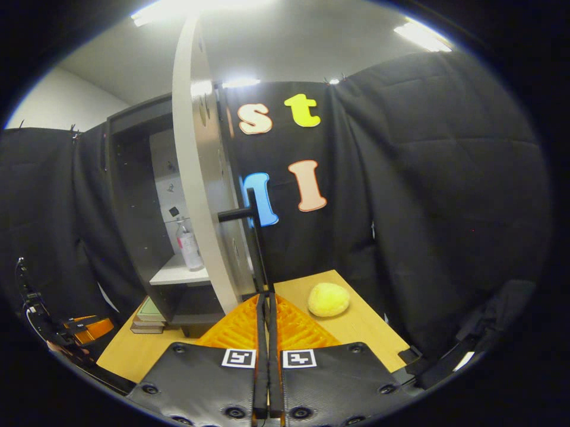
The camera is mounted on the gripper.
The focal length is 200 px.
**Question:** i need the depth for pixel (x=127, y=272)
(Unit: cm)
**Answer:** 85.0

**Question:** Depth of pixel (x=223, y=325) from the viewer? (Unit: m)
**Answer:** 0.086

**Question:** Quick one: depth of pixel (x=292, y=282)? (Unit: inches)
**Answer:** 38.8

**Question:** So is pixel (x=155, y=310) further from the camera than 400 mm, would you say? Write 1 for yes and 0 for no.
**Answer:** 1

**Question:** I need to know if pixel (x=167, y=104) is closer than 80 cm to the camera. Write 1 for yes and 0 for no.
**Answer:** 1

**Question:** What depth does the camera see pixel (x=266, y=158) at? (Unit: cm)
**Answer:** 93.4

